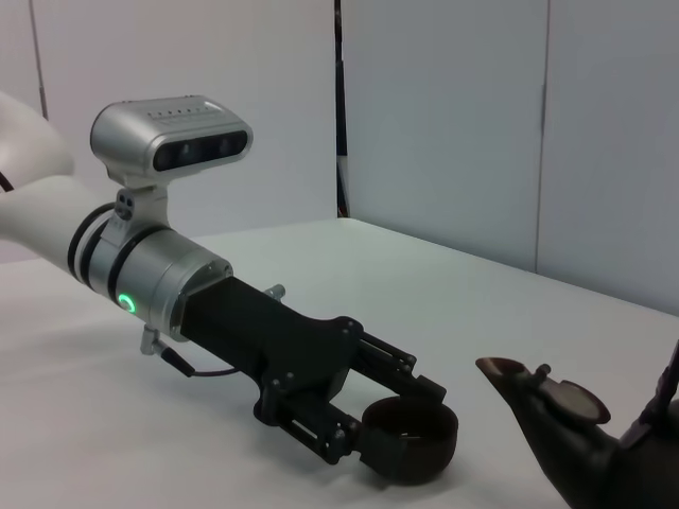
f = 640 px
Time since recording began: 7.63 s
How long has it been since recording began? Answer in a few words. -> 7.63 seconds
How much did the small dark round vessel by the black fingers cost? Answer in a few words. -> Can't tell from the photo.
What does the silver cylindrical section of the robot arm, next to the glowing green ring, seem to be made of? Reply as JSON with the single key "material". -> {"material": "metal"}
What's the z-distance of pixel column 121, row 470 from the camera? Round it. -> Approx. 14 in
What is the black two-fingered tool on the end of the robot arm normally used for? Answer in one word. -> Gripping
